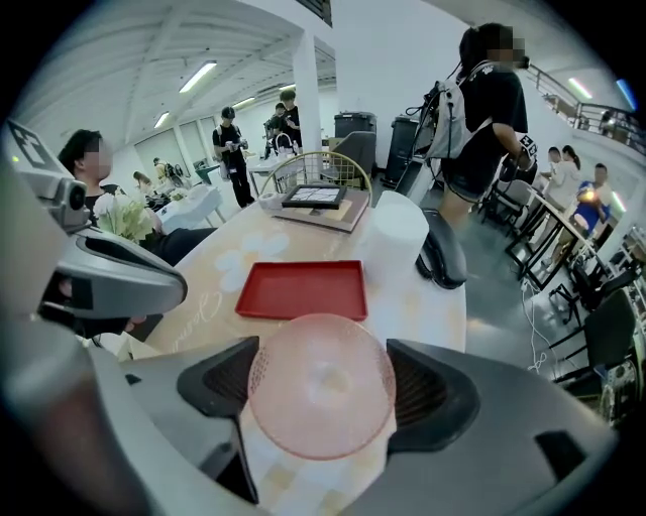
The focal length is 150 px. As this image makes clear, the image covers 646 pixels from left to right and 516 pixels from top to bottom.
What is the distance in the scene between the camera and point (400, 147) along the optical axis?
1707mm

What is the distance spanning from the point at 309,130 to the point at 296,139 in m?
0.251

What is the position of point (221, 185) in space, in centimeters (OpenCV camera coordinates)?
(-245.3, -183.4, 305.7)

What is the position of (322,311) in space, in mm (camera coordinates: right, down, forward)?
(-1, 73, 214)

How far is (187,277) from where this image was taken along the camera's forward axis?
0.287 metres

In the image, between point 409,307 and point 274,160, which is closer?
point 409,307

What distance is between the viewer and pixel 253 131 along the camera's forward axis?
3276mm

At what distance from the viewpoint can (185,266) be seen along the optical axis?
312 mm

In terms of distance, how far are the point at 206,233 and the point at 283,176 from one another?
1.460m

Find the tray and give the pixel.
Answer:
(302, 291)

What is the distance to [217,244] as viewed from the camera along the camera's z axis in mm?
356

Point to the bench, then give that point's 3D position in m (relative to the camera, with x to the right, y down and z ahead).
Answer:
[429,301], at (0.168, 0.064, 0.208)

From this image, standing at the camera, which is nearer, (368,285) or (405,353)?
(405,353)

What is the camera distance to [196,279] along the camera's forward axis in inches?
11.03

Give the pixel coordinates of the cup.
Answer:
[317,413]

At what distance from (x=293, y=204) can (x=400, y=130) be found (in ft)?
7.585

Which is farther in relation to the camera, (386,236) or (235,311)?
(235,311)

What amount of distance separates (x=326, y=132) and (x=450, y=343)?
342.3cm

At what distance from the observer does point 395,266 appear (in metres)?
0.201

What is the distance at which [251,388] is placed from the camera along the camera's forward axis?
2.54 inches
